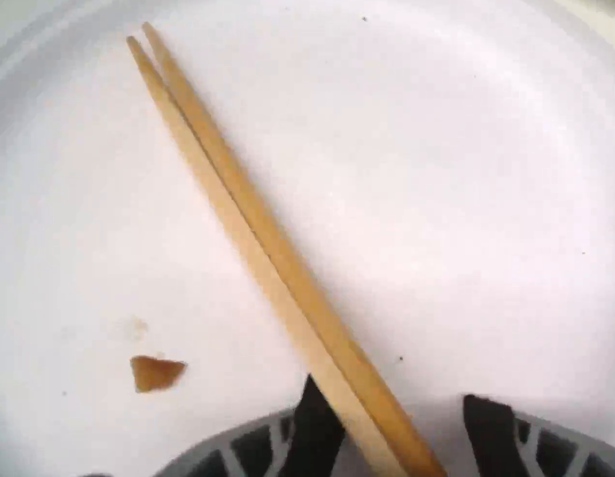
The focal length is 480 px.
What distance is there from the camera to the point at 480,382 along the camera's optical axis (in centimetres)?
11.6

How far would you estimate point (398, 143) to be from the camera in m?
0.16

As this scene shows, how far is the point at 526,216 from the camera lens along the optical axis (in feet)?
0.47

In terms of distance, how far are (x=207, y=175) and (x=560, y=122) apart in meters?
0.12

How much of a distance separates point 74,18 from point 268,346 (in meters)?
0.15

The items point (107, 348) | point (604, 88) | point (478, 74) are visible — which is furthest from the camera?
point (478, 74)

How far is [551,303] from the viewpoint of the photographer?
0.13 metres

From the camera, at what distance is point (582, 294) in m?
0.13

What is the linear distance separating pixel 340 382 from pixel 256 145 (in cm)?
8.8

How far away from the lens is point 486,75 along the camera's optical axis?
0.578ft

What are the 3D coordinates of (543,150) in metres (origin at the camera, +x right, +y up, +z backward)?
(0.081, 0.032, -0.155)

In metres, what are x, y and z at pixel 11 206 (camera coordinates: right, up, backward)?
(-0.096, 0.011, -0.158)

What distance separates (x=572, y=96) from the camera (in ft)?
0.53

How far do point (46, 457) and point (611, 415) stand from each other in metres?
0.14

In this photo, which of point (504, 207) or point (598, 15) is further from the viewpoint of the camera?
point (598, 15)

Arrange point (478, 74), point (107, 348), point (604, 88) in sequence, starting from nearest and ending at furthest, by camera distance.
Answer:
point (107, 348)
point (604, 88)
point (478, 74)

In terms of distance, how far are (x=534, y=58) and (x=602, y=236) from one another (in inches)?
3.13

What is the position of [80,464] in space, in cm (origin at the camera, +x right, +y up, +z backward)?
(-5.7, -5.4, -11.5)

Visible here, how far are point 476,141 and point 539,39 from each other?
5.5 cm

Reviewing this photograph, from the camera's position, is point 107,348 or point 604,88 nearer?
point 107,348

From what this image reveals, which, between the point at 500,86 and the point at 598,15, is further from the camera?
the point at 598,15

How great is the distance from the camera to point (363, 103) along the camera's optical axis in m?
0.17

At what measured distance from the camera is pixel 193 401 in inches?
4.75
